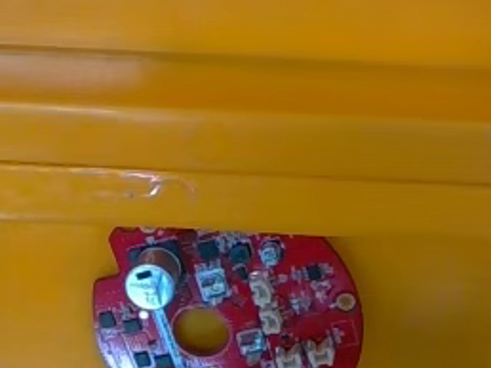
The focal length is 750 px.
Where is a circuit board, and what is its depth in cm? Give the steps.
Location: (286, 319)
Endpoints: (96, 334), (362, 334)
Size in the image = 362 − 96 = 266 px
Actual size ≈ 9.1 cm
Depth = focal length × actual size / size in the image = 750 × 9.1 / 266 = 25.7 cm
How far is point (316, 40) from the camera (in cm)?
23.2
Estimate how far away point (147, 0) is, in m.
0.23
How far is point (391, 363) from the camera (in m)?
0.27
